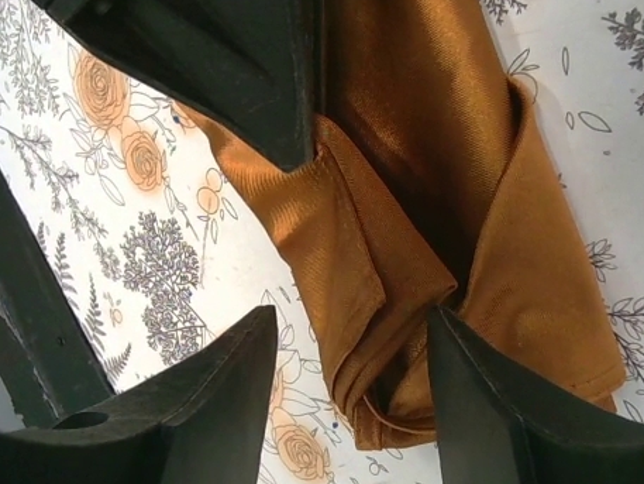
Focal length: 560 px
Estimate the distance from the camera to pixel x=639, y=325. In m, please. Roughly is fine.
0.15 m
Estimate the distance from the camera to pixel x=595, y=76. In m, please. Roughly is fine.
0.14 m
Estimate the distance from the camera to pixel x=58, y=402. In m, please. Roughly is fine.
0.36 m
Estimate the distance from the camera to pixel x=568, y=415. In m, please. Roughly is fine.
0.08 m
